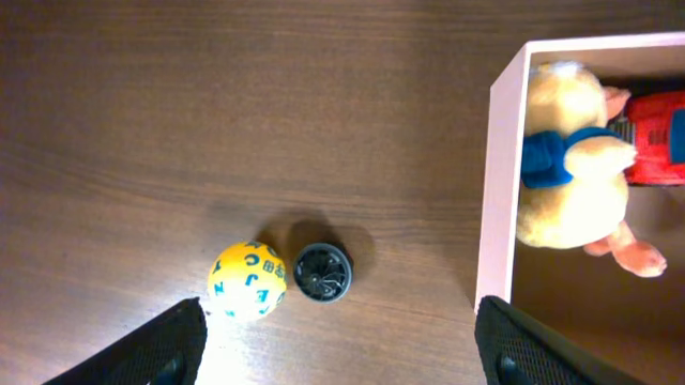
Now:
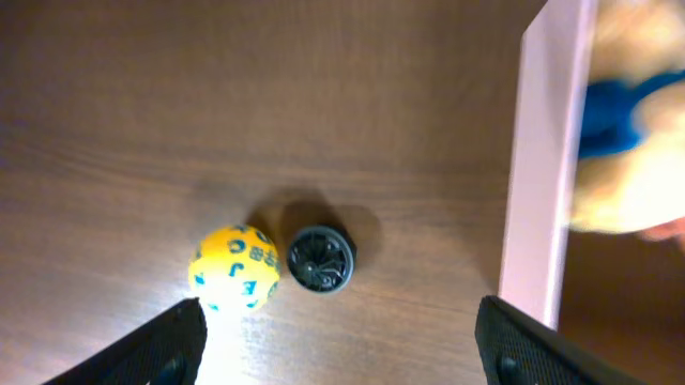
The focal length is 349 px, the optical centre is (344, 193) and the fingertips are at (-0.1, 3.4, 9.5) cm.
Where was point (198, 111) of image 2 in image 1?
[215, 142]
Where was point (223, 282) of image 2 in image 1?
[239, 291]
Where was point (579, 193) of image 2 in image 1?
[531, 214]
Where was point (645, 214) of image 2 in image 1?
[580, 232]
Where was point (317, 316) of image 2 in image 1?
[318, 323]
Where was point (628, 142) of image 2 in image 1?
[565, 178]
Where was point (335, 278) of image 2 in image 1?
[335, 288]
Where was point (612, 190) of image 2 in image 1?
[555, 214]
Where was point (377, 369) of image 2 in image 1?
[370, 371]
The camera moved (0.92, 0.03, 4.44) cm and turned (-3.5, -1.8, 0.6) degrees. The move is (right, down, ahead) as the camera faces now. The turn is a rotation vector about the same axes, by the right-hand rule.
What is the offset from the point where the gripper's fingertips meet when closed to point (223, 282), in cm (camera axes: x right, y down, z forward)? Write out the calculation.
In image 1: (239, 291)
Lens distortion: small
Corrected for the turn = (239, 291) rotated by (3.5, 1.8, -0.6) degrees = (253, 269)
Disparity in x = 253 − 223 = 30 px
Pixels from centre = 253 − 344 = -91 px
Depth = (focal length × move right − pixels from centre × move ahead) ÷ disparity = (349 × 0.92 − (-91) × 4.44) ÷ 30 = (321.08 − (-404.04)) ÷ 30 = 725.12 ÷ 30 = 24.2 cm
Right of the camera = (x − centre x) × depth ÷ focal length = (223 − 344) × 24.2 ÷ 349 = -8.4 cm
Down from the camera = (y − centre y) × depth ÷ focal length = (282 − 193) × 24.2 ÷ 349 = 6.2 cm
Offset = (right, down, depth) − fingertips = (-8.4, 6.2, 24.2) − (-0.1, 3.4, 9.5) = (-8.3, 2.8, 14.7) cm
Between the fingers? no
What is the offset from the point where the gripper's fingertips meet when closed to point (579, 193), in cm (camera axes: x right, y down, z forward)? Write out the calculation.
In image 1: (531, 214)
Lens distortion: small
Corrected for the turn = (531, 214) rotated by (3.5, 1.8, -0.6) degrees = (545, 191)
Disparity in x = 545 − 579 = -34 px
Pixels from centre = 545 − 344 = 201 px
Depth = (focal length × move right − pixels from centre × move ahead) ÷ disparity = (349 × 0.92 − 201 × 4.44) ÷ (-34) = (321.08 − 892.44) ÷ (-34) = -571.36 ÷ (-34) = 16.8 cm
Right of the camera ≈ 11.5 cm
Down from the camera ≈ 0.0 cm
Offset = (right, down, depth) − fingertips = (11.5, 0.0, 16.8) − (-0.1, 3.4, 9.5) = (11.6, -3.4, 7.3) cm
Between the fingers? no
